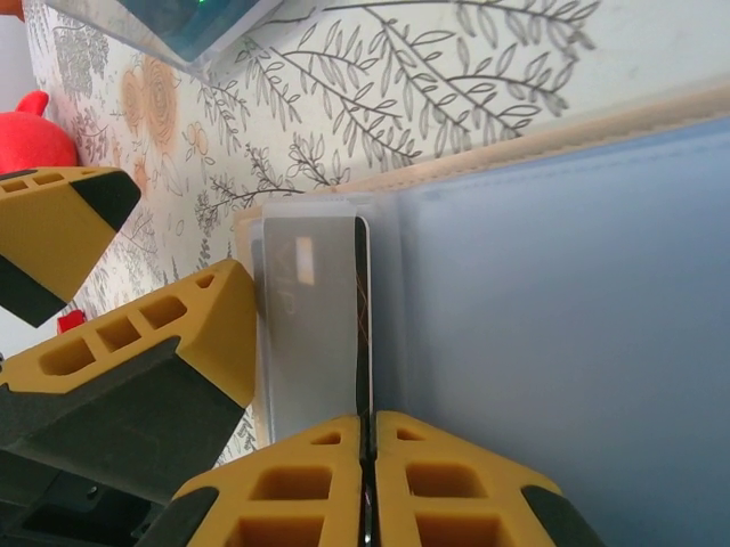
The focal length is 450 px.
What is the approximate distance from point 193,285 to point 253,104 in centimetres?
5.7

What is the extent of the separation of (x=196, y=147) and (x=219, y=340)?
0.297 ft

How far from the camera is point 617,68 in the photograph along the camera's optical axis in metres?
0.061

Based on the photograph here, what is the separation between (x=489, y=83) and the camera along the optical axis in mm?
76

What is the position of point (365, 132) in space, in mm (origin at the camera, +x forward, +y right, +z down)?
(101, 0, -31)

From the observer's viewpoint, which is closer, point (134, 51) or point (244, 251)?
point (244, 251)

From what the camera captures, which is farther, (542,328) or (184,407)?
(184,407)

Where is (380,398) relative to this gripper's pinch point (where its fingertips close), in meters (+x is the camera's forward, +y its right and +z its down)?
(0.009, 0.003, -0.005)

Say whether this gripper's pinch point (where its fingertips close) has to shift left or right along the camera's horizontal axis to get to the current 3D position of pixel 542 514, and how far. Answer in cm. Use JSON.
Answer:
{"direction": "right", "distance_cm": 2.2}

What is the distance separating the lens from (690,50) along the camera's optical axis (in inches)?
2.17

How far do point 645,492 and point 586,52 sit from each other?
0.064 meters

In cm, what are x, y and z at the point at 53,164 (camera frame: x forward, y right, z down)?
(31.6, -22.2, -7.7)

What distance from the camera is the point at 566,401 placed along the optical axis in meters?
0.070

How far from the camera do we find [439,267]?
3.27 inches

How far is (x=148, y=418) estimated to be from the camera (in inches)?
4.15

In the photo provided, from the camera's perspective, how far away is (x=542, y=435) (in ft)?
0.246

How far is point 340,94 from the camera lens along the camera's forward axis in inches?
4.14

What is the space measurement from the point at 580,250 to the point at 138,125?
0.225 metres

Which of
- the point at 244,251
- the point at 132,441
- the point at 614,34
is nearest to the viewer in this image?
the point at 614,34

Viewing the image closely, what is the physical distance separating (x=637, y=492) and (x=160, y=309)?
0.368 feet

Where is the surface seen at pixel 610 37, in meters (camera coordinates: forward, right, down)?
(0.061, 0.034, -0.032)

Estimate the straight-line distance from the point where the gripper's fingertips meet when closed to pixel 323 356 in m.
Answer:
0.029

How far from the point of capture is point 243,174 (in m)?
0.148

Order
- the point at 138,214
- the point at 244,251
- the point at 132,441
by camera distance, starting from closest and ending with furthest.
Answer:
the point at 132,441 → the point at 244,251 → the point at 138,214

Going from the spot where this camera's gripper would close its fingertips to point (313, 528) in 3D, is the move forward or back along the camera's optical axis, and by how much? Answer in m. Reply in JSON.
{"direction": "back", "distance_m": 0.035}

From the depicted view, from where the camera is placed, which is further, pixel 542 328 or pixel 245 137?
pixel 245 137

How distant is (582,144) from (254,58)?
10.1cm
